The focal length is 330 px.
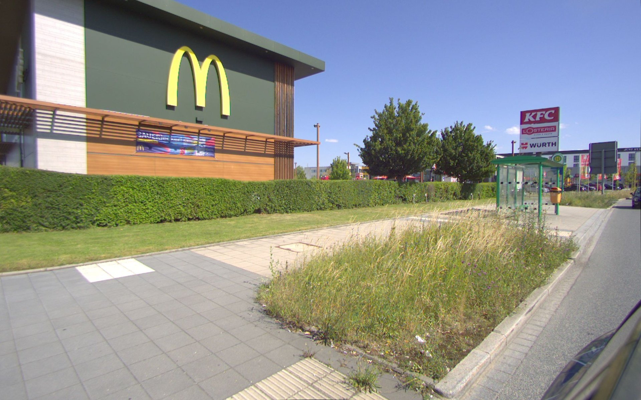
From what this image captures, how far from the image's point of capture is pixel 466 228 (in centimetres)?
619

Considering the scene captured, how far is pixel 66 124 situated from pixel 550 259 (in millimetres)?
16715

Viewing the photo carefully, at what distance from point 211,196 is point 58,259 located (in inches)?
232

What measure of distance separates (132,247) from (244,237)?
7.86 ft

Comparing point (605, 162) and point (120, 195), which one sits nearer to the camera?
point (120, 195)

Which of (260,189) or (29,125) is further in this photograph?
(29,125)

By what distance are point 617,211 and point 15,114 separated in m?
31.1

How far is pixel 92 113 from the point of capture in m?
13.7

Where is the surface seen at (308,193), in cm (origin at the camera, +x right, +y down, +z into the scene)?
(-34, -11, 1469)

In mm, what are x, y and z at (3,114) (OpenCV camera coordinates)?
(-13247, -3314, 14021)

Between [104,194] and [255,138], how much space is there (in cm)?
1133

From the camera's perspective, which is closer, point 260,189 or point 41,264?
point 41,264

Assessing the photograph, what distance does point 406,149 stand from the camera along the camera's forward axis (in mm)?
21104

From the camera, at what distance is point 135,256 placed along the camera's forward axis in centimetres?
620

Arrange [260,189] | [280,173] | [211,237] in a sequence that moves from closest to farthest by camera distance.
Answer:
[211,237] < [260,189] < [280,173]

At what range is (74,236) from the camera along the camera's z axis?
26.2 ft

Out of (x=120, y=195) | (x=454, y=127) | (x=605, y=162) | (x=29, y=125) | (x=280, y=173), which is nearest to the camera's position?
(x=120, y=195)

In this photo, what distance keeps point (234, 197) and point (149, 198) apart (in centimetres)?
291

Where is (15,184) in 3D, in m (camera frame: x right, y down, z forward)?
(-7.32, -0.27, 8.07)

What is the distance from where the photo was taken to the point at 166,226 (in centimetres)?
967

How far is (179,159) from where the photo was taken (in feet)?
54.9

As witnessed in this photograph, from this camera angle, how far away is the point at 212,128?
665 inches

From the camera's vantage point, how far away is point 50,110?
1305cm
